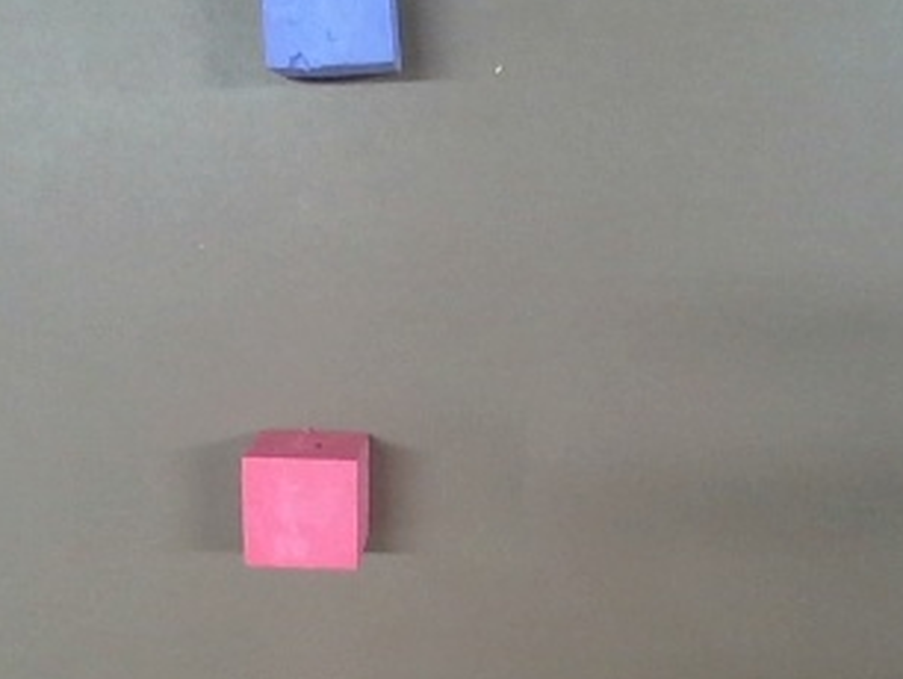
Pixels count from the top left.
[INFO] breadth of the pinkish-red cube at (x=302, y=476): 6.4 centimeters
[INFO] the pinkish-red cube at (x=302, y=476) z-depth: 58.2 centimeters
